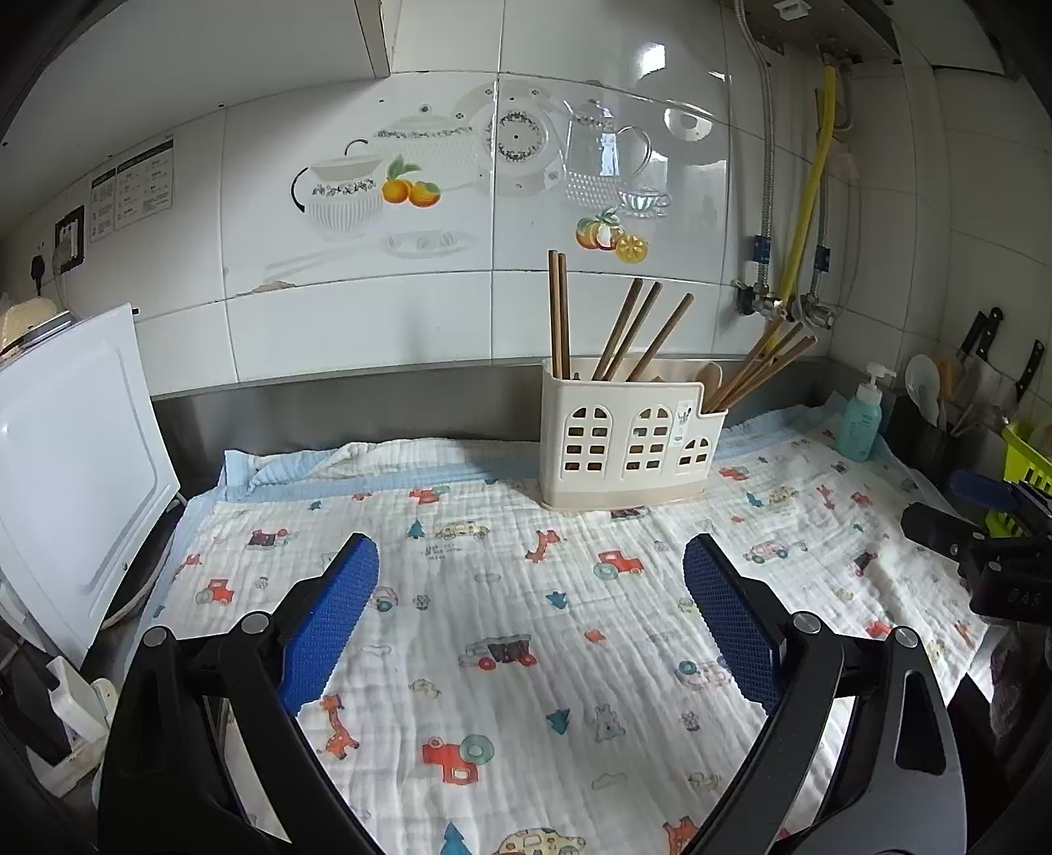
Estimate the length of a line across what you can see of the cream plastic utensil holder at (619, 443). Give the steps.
Physical size ~ 15.7 cm
Edge pixels: (632, 357), (632, 506)
Size in the image = 506 - 357 = 149 px
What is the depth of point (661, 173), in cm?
43.2
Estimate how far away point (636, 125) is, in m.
0.396
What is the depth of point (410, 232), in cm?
40.1
